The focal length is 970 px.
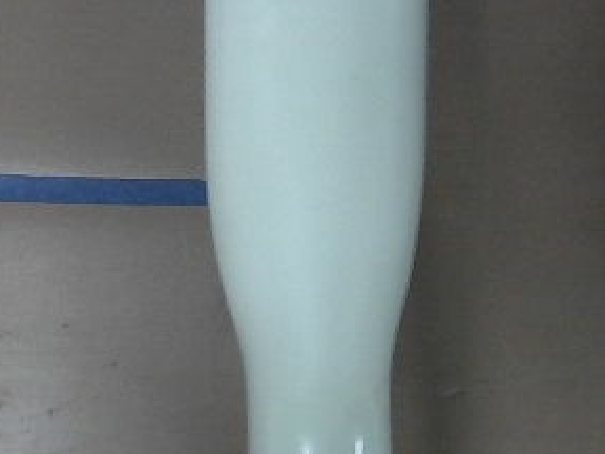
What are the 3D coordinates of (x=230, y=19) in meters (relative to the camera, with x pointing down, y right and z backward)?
(-0.036, -0.013, -0.171)

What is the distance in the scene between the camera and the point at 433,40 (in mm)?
371

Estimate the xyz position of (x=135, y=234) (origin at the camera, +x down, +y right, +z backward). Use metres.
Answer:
(0.003, -0.062, -0.361)

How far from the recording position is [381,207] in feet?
0.542

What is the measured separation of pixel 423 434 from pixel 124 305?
12.3cm

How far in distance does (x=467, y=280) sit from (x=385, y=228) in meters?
0.212

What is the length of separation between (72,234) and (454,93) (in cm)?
15.2

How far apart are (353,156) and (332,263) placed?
0.060 feet

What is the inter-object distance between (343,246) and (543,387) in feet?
0.772

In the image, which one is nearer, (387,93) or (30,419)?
(387,93)

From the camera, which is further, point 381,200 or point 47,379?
point 47,379

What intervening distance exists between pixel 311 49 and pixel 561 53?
0.231 metres

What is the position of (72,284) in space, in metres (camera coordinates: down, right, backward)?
(0.022, -0.086, -0.360)

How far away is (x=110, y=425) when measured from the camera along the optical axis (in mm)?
361

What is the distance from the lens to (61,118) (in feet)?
1.180

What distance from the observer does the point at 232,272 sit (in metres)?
0.168

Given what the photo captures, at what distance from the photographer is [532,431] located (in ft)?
1.224

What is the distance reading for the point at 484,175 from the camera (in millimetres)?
371

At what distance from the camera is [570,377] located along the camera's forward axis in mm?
374

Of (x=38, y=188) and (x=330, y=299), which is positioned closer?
(x=330, y=299)

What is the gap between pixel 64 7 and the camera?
0.360 meters
